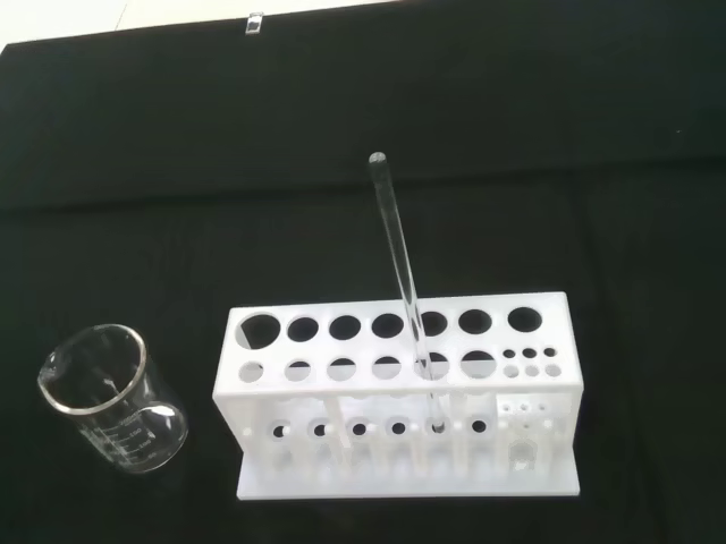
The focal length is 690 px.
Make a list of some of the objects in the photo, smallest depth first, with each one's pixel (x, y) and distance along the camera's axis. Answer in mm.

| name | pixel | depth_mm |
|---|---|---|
| glass stirring rod | [379, 171] | 326 |
| glass beaker | [103, 377] | 486 |
| white test tube rack | [319, 400] | 519 |

